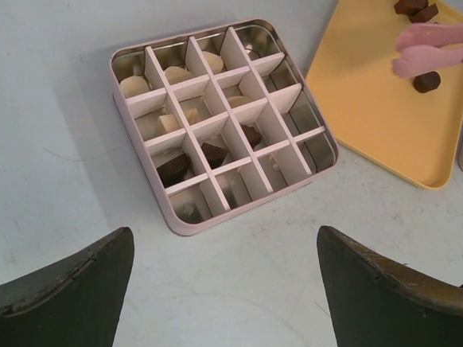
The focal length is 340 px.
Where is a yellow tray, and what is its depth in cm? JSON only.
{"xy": [397, 123], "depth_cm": 44.5}
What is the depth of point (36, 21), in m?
0.363
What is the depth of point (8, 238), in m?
0.304
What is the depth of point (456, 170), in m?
0.452
